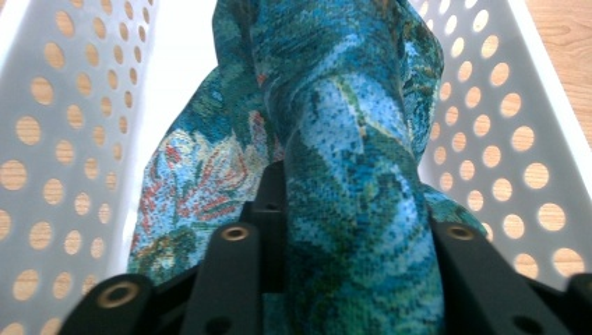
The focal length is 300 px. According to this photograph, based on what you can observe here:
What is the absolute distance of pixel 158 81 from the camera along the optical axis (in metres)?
0.167

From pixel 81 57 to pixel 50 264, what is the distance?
74 mm

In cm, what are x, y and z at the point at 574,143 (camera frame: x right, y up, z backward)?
(8.4, 0.7, -9.0)

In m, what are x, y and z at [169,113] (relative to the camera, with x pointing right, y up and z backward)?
(-0.067, 0.028, -0.160)

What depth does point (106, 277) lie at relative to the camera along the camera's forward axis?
124 millimetres

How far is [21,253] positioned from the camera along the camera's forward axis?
85mm

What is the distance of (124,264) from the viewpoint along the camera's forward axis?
12.7 cm

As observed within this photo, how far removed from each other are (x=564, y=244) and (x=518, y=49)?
6.8 centimetres

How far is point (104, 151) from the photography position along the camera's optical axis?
0.408 feet

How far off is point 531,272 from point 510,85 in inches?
2.61

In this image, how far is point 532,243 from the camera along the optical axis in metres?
0.100

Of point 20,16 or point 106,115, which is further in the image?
point 106,115

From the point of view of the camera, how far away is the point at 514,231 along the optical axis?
0.107 meters

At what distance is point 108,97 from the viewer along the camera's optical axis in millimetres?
128

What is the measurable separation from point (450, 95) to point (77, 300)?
177 mm

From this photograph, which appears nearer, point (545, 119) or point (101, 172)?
point (545, 119)
